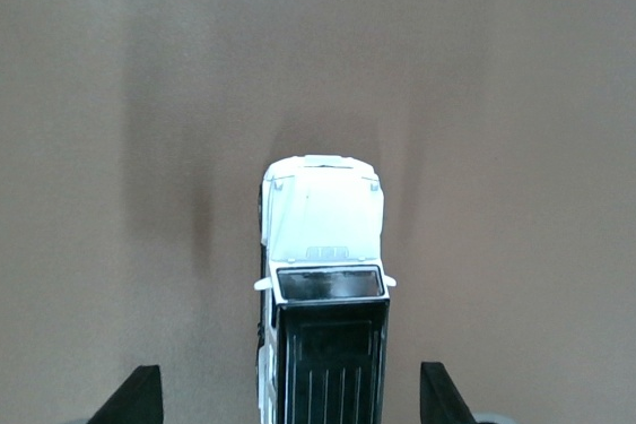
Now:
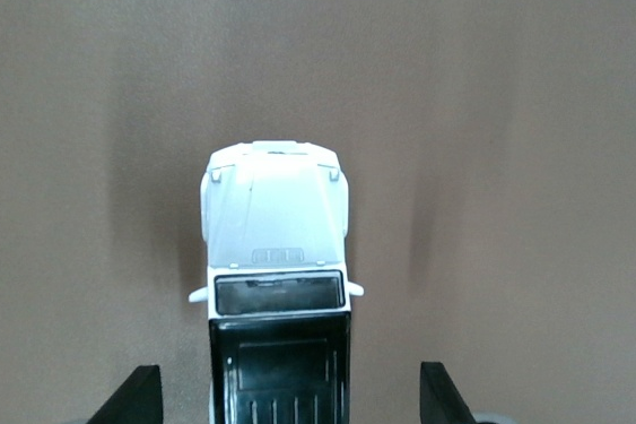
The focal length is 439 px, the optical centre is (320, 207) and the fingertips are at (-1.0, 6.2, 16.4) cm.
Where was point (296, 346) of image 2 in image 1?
[346, 326]
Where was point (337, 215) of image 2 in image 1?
[375, 219]
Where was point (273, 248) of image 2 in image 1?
[324, 246]
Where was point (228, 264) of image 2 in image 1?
[287, 258]
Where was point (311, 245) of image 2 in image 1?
[354, 244]
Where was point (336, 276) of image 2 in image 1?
[374, 270]
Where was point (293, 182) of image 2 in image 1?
[341, 191]
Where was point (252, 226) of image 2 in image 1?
[307, 227]
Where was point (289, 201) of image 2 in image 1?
[338, 207]
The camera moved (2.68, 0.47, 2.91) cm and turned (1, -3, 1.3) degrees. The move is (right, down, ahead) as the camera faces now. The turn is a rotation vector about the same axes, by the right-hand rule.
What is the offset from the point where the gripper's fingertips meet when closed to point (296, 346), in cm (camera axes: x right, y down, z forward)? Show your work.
Match in image 1: (346, 326)
Lens distortion: small
Corrected for the turn = (346, 326) rotated by (-1, 3, -1.3) degrees = (372, 334)
Shift in x = 372 − 296 = 76 px
Pixels from centre = 372 − 320 = 52 px
Depth = (focal length × move right − pixels from centre × move ahead) / shift = (439 × 2.68 − 52 × 2.91) / 76 = (1176.52 − 151.32) / 76 = 1025.2 / 76 = 13.5 cm
Right of the camera = (x − centre x) × depth / focal length = (296 − 320) × 13.5 / 439 = -0.7 cm
Down from the camera = (y − centre y) × depth / focal length = (346 − 207) × 13.5 / 439 = 4.3 cm
From the fingertips = (right, down, depth) − fingertips = (-0.7, 4.3, 13.5) − (-1.0, 6.2, 16.4) = (0.3, -1.9, -2.9) cm
Is that point where the fingertips would close? no
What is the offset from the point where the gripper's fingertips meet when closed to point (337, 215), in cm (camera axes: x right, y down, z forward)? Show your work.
Match in image 1: (375, 219)
Lens distortion: small
Corrected for the turn = (375, 219) rotated by (-1, 3, -1.3) degrees = (399, 225)
Shift in x = 399 − 337 = 62 px
Pixels from centre = 399 − 320 = 79 px
Depth = (focal length × move right − pixels from centre × move ahead) / shift = (439 × 2.68 − 79 × 2.91) / 62 = (1176.52 − 229.89) / 62 = 946.63 / 62 = 15.3 cm
Right of the camera = (x − centre x) × depth / focal length = (337 − 320) × 15.3 / 439 = 0.6 cm
Down from the camera = (y − centre y) × depth / focal length = (215 − 207) × 15.3 / 439 = 0.3 cm
From the fingertips = (right, down, depth) − fingertips = (0.6, 0.3, 15.3) − (-1.0, 6.2, 16.4) = (1.6, -5.9, -1.1) cm
Is that point where the fingertips would close? no
